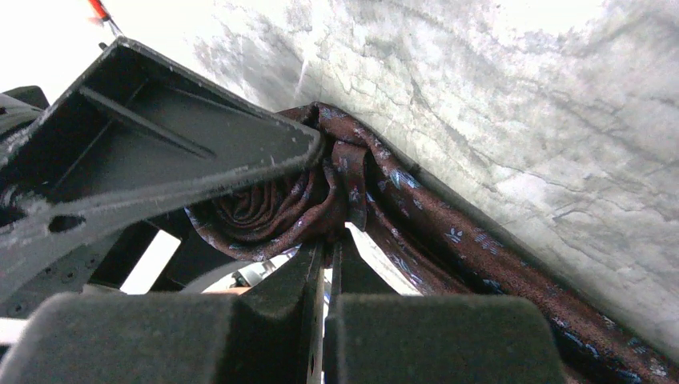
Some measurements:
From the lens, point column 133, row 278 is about 18.2 cm away.
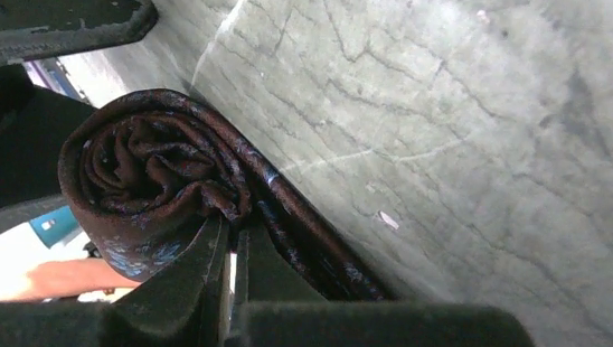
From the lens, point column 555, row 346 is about 7.5 cm away.
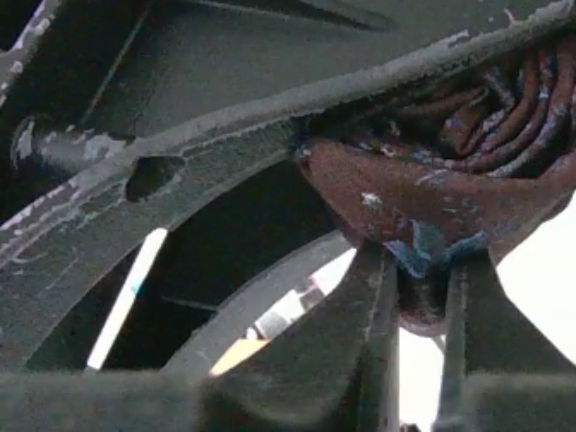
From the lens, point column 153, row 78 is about 13.4 cm away.
